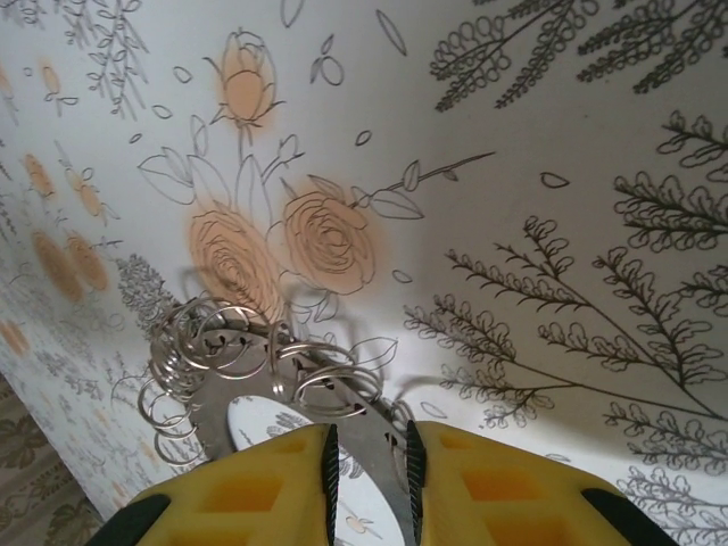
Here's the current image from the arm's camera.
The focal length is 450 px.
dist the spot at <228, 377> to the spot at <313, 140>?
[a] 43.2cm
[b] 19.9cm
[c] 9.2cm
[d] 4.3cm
[c] 9.2cm
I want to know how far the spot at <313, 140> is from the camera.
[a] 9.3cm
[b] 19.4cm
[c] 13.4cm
[a] 9.3cm
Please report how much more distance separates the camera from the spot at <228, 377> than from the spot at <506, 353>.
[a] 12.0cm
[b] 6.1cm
[b] 6.1cm
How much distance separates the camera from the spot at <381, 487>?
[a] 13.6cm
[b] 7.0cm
[a] 13.6cm
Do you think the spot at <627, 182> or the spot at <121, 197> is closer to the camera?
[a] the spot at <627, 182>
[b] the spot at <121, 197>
[a] the spot at <627, 182>
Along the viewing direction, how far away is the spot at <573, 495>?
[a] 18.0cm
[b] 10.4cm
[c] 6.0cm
[c] 6.0cm
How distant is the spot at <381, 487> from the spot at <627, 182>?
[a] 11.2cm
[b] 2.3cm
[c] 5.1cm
[a] 11.2cm
